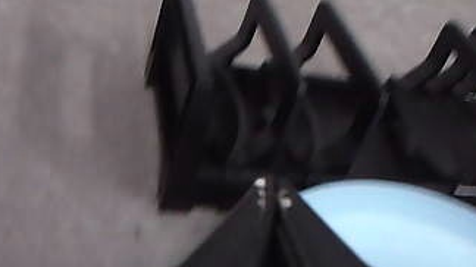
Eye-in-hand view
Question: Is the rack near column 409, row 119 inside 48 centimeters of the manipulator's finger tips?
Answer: yes

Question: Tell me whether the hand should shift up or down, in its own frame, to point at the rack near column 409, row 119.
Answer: down

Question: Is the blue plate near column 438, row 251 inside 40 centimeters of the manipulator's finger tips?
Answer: yes

